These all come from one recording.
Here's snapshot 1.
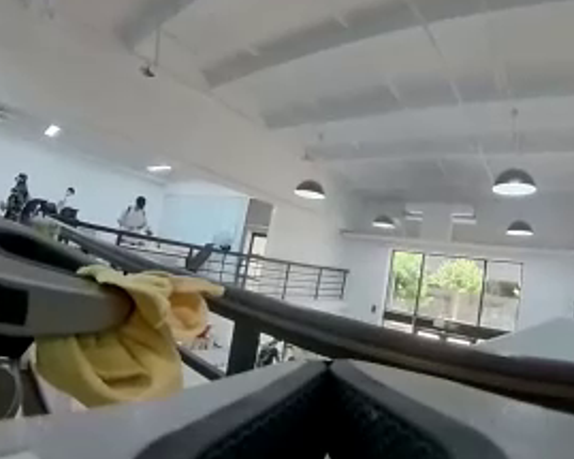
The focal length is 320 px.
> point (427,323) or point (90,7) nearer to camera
point (90,7)
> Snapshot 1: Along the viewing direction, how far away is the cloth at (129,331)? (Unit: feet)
0.6 ft
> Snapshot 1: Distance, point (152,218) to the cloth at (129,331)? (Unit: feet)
19.9 ft
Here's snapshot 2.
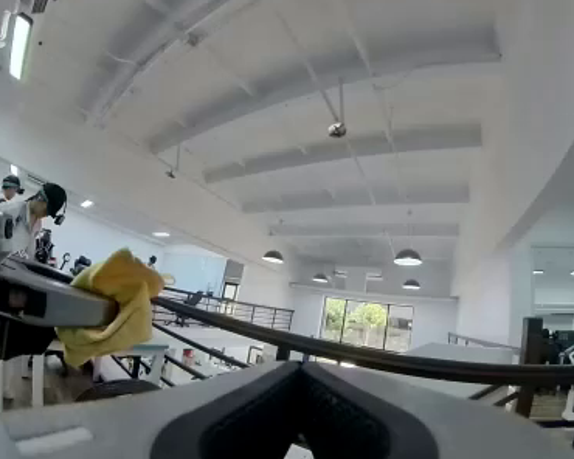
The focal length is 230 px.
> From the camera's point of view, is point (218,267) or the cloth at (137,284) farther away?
point (218,267)
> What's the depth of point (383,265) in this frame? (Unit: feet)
20.7 ft
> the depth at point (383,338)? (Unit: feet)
18.4 ft
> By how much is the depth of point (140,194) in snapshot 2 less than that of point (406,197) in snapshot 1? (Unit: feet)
5.1 ft
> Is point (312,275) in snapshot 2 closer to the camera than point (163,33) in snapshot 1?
no
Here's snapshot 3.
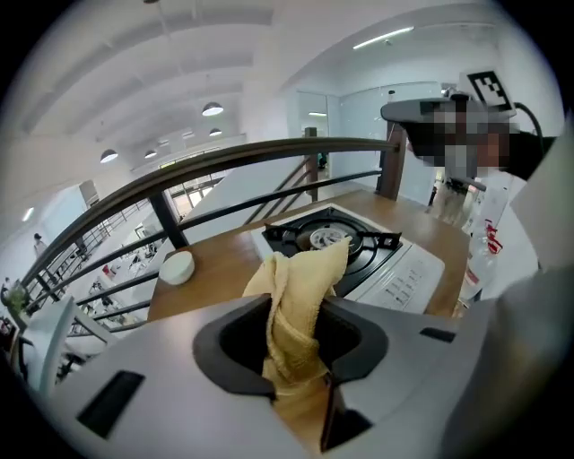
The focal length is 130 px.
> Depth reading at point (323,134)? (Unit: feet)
10.5 ft
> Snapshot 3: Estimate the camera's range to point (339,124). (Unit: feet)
10.2 ft
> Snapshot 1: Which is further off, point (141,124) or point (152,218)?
point (152,218)
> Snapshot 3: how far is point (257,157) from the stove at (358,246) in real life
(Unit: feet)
1.6 ft
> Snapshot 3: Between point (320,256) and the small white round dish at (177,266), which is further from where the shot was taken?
the small white round dish at (177,266)
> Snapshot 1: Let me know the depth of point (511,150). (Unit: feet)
13.8 ft
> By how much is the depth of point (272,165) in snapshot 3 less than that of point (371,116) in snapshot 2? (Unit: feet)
3.3 ft
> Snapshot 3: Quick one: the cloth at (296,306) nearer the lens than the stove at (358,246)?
yes
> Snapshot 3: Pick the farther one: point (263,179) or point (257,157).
point (263,179)
